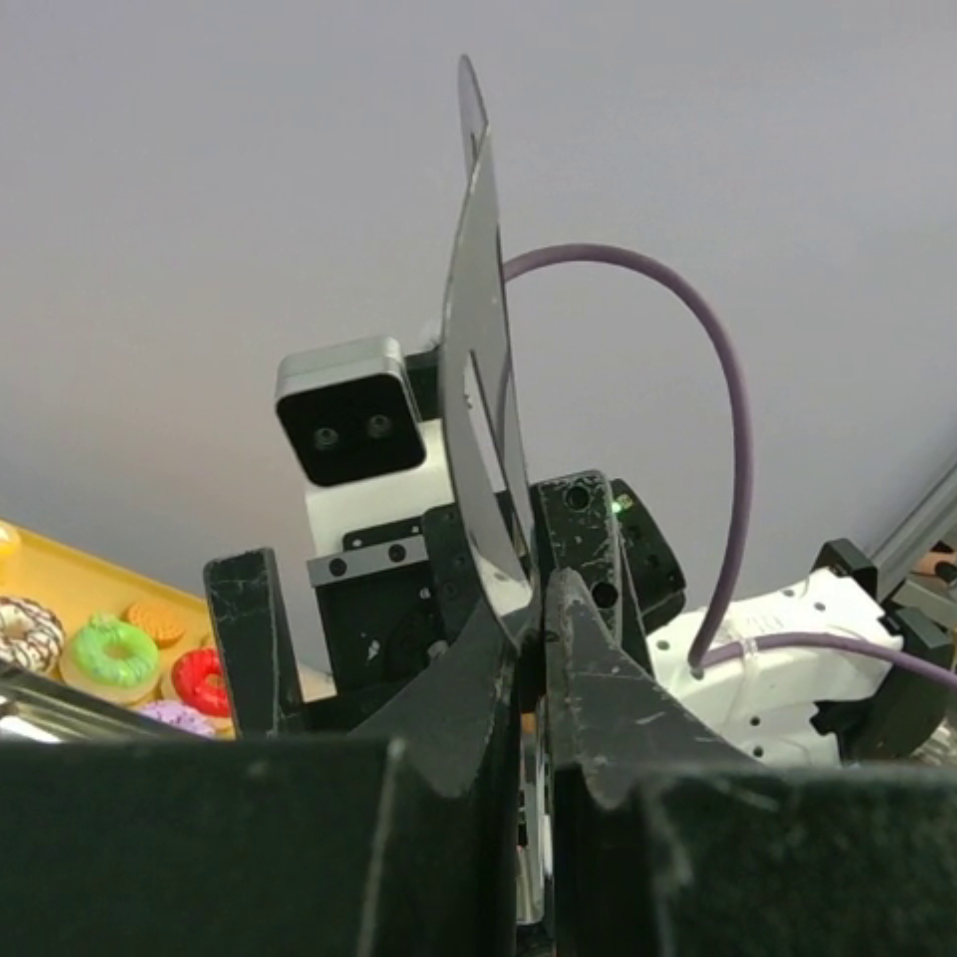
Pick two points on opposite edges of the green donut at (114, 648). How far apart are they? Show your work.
Actual size ≈ 6.2 cm
Edge pixels: (74, 635), (154, 671)
Apparent size = √((154 - 74)² + (671 - 635)²) = 88 px
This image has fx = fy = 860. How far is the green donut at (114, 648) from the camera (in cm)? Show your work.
Distance = focal length · actual size / apparent size = 860 · 6.2 / 88 = 60.6 cm
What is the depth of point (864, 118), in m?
0.656
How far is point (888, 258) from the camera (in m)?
0.702
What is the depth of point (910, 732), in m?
0.514
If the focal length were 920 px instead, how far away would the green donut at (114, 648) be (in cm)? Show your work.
Distance = focal length · actual size / apparent size = 920 · 6.2 / 88 = 64.8 cm
